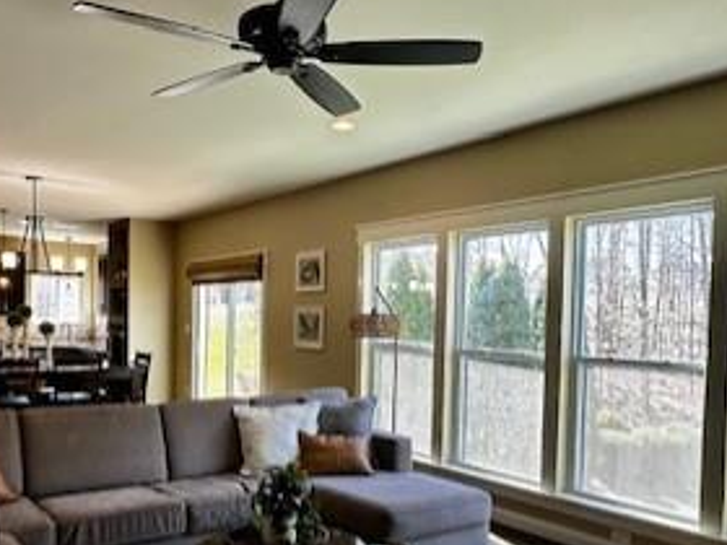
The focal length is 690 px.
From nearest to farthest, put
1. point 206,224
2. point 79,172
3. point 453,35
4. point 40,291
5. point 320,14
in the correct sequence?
point 320,14 < point 453,35 < point 79,172 < point 206,224 < point 40,291

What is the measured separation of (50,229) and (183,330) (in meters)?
2.80

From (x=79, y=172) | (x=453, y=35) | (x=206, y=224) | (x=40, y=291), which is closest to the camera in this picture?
(x=453, y=35)

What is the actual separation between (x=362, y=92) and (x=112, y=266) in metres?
6.30

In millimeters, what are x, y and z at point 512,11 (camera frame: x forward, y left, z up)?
(3026, -613, 1063)

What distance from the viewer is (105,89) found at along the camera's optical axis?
399 cm

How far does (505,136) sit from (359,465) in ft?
8.20

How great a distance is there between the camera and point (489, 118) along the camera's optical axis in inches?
180

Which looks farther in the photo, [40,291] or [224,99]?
[40,291]

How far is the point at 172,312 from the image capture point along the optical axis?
9.17 m

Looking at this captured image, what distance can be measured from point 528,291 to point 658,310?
94 centimetres

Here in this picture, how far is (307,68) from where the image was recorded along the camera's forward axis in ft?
8.87

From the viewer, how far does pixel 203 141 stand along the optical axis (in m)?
5.10

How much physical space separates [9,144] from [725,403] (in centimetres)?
510

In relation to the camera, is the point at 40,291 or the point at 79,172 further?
the point at 40,291

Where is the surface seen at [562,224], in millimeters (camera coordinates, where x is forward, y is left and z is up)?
(4520, -1264, 280)

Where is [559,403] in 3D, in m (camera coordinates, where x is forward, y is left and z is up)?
(4.40, -1.25, -0.86)

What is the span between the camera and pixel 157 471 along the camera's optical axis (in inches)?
149

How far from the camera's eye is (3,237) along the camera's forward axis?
10.6 metres

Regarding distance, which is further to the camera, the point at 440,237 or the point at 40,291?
the point at 40,291

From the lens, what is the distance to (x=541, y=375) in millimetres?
4621

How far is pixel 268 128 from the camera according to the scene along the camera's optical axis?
15.7 feet

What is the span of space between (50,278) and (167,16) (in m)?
9.86
